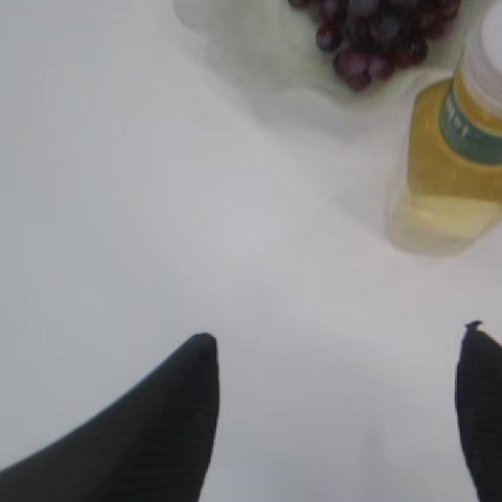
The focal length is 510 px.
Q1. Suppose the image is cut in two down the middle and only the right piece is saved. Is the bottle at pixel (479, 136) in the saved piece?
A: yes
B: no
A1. A

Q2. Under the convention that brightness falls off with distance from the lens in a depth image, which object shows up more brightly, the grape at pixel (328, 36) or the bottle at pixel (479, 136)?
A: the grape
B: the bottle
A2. B

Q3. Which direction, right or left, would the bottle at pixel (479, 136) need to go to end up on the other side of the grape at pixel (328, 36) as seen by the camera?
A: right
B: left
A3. B

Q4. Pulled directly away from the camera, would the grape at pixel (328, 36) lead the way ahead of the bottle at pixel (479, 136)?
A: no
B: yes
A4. B

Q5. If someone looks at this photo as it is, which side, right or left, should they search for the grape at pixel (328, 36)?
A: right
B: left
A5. A

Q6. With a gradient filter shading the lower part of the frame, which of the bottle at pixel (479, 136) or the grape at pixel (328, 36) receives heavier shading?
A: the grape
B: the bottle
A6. B

